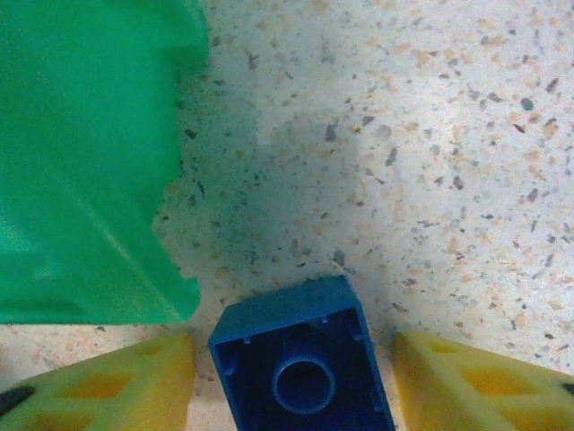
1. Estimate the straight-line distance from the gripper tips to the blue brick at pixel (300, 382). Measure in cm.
1.6 centimeters
